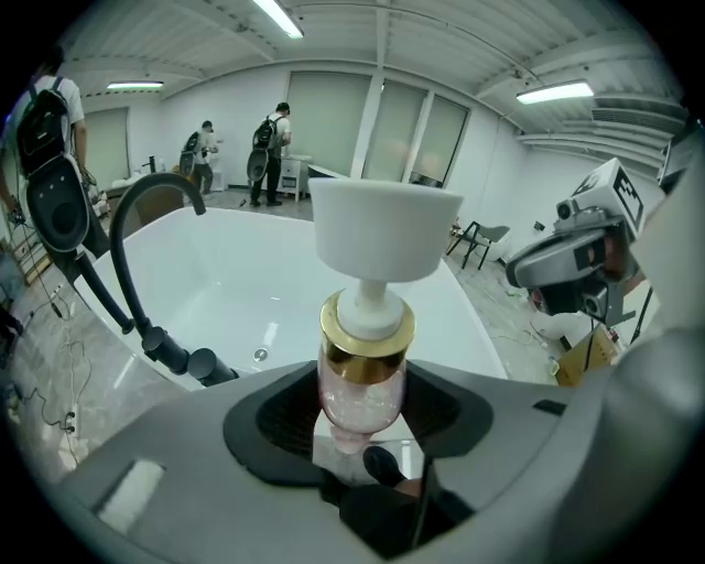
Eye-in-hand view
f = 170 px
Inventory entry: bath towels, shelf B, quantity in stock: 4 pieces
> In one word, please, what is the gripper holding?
Bottle
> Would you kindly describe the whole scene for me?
This is a wide, fisheye view of a bright room with white walls, a ribbed ceiling and tall covered windows. A white bathtub with a dark curved faucet sits behind a gripper holding a bottle with a gold collar and a wide white top. Several people wearing backpack-like gear stand on the left and in the background, and there is a chair to the right.
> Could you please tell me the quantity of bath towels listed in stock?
4 pieces
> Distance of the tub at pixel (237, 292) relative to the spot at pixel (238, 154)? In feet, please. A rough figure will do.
approximately 12 ft
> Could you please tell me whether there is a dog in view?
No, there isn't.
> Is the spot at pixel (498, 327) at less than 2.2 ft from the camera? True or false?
false
